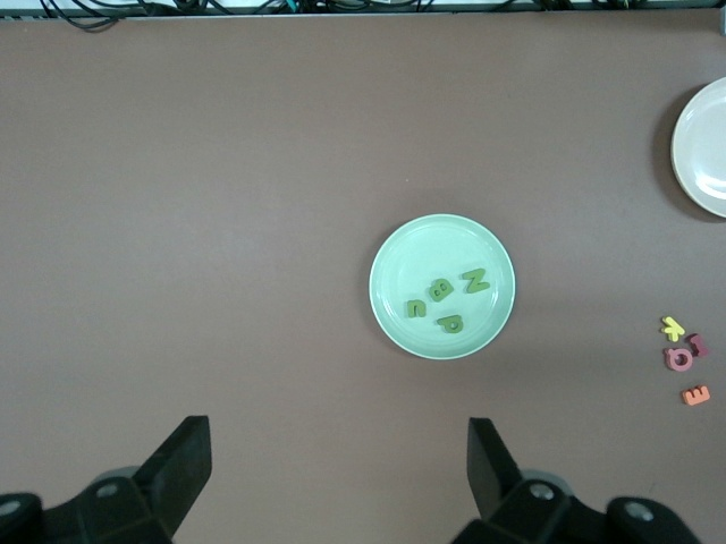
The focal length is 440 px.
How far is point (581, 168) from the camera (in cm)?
62.4
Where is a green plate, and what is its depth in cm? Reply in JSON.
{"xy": [442, 272], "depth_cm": 62.2}
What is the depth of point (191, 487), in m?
0.135
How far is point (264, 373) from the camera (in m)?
0.631
